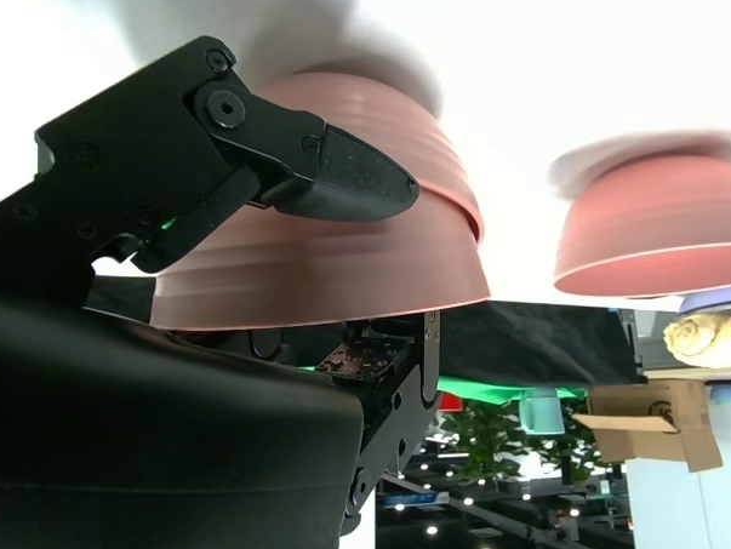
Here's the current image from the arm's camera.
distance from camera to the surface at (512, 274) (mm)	542
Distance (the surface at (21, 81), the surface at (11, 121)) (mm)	35
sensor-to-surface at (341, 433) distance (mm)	80
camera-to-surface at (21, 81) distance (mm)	183
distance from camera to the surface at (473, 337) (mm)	849
